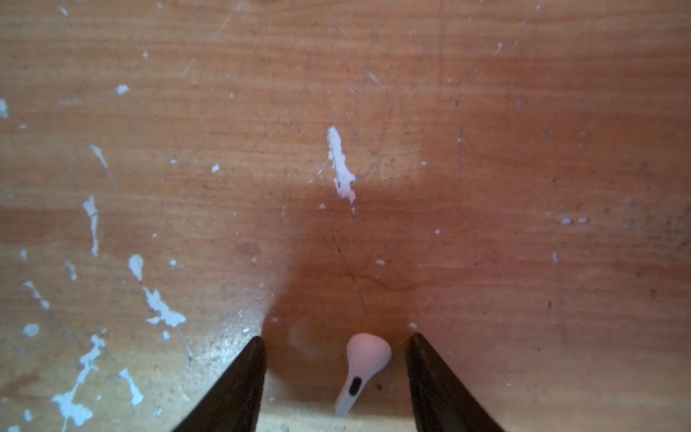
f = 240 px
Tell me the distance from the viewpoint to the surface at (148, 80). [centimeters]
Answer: 9.6 cm
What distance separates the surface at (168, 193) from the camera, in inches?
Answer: 3.8 in
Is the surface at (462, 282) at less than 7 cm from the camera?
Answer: Nope
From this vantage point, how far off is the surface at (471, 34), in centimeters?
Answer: 9.4 cm
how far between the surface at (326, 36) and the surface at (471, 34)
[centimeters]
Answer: 5.6 cm
